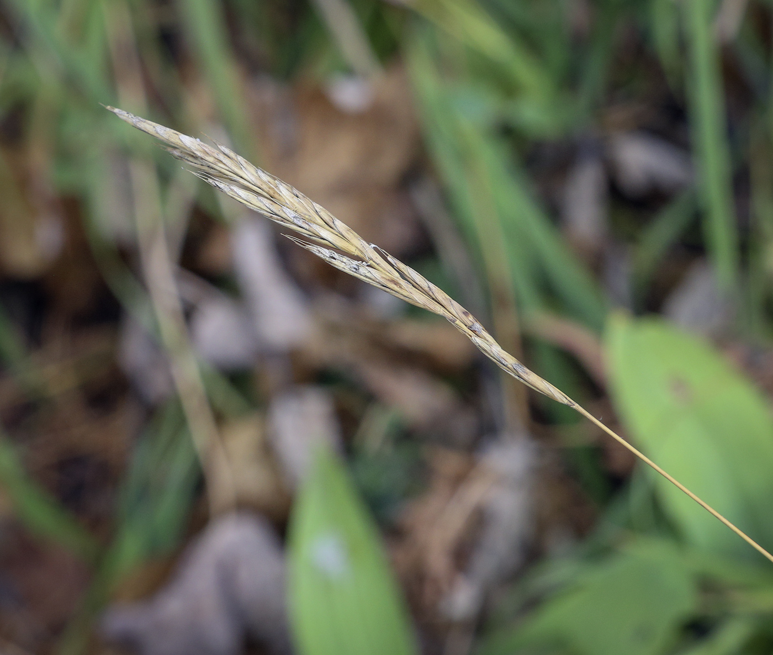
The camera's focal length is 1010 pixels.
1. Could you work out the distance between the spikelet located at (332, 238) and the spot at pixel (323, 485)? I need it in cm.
About 9.6cm
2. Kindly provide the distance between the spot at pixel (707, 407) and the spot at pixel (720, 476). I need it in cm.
About 1.6cm
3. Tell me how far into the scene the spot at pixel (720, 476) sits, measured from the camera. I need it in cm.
About 23.4cm
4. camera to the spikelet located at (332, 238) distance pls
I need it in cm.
About 16.3cm
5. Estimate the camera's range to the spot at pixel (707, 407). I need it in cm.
About 23.7cm
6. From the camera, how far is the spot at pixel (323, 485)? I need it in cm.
About 24.3cm
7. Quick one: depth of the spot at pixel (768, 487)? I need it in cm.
About 23.1cm
